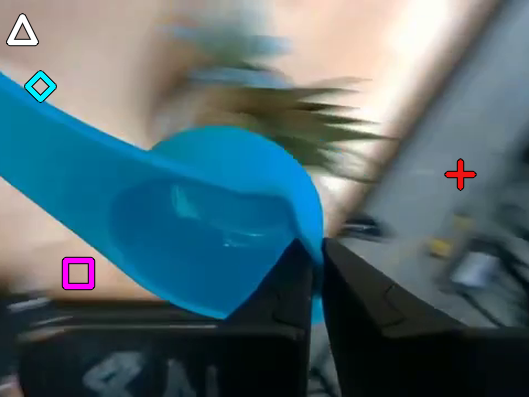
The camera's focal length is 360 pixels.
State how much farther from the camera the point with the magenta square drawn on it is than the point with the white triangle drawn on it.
11.0 cm
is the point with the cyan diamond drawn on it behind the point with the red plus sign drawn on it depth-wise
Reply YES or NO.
NO
